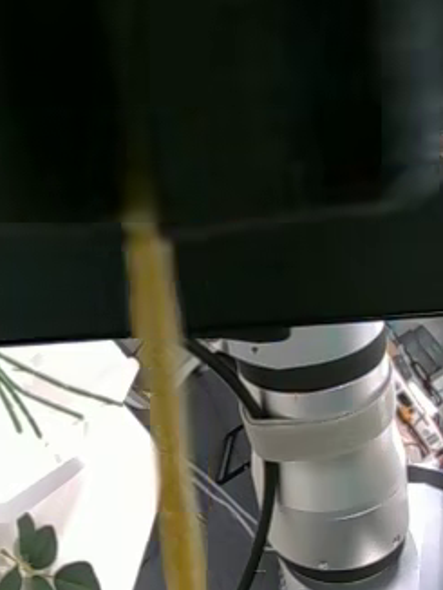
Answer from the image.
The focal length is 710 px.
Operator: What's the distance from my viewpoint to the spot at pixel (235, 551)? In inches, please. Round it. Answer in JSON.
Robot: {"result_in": 108}
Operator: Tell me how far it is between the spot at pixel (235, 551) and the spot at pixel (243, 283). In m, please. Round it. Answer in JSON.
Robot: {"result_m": 2.85}
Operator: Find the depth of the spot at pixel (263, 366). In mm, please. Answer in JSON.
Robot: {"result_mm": 288}
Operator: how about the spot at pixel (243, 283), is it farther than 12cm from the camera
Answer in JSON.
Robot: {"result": false}
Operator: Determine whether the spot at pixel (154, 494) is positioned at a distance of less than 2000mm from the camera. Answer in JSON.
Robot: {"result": true}
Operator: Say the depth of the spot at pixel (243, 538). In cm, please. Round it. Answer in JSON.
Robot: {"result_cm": 287}
